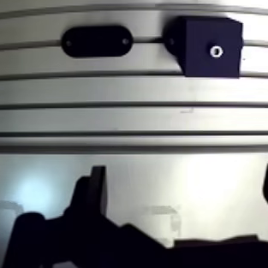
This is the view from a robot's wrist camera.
Judging from the image, the black oval holder located at (97,41) is about 106 mm long.
